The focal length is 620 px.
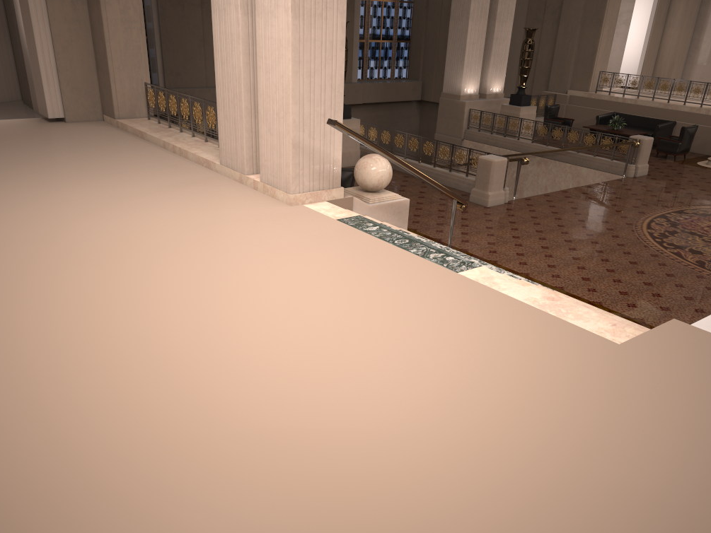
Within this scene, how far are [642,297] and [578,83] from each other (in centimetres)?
1410

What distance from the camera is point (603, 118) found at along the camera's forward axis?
60.3 feet

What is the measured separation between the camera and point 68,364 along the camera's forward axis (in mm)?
3763

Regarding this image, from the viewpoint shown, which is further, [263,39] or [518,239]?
[518,239]

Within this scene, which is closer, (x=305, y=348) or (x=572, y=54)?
(x=305, y=348)

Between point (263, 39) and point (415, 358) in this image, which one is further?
point (263, 39)

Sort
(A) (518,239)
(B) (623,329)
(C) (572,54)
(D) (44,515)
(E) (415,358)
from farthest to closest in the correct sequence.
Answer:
1. (C) (572,54)
2. (A) (518,239)
3. (B) (623,329)
4. (E) (415,358)
5. (D) (44,515)

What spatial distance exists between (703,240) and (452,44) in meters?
9.65

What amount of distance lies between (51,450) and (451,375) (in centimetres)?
227

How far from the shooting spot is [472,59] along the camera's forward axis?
17.3m

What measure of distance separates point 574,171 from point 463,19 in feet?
16.8

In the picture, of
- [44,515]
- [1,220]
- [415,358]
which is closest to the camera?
[44,515]

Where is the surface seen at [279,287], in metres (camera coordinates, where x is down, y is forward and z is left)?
(0.17, 5.01, 0.61)

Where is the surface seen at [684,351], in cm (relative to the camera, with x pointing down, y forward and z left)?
(59, 427, -227)

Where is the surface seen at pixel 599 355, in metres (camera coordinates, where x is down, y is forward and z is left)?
(0.60, 4.16, -1.65)

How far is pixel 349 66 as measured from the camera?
23.0 meters

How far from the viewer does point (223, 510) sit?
2.66m

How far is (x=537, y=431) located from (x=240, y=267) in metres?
2.99

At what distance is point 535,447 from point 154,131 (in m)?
8.98

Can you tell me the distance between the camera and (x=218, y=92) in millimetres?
8075

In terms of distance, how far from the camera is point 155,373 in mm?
3708

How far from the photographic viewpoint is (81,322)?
4288mm

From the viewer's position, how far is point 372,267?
18.1ft
